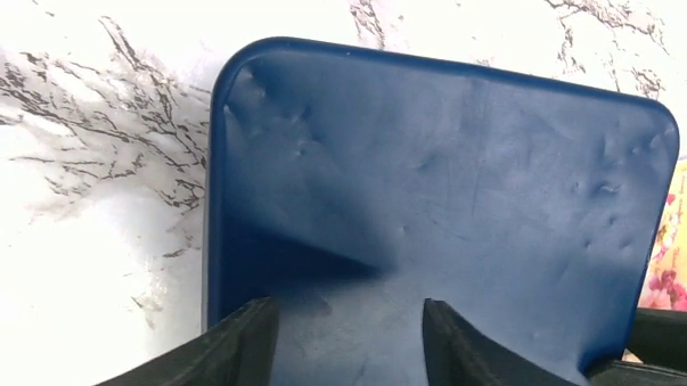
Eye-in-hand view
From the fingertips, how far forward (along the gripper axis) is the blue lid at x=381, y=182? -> Only counting the approach direction, the blue lid is forward of the fingertip plane by 35 millimeters.
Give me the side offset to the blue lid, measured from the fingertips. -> Compared with the fingertips, the blue lid sits off to the side by 11 millimeters to the right.
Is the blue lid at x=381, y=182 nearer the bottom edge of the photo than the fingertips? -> No.
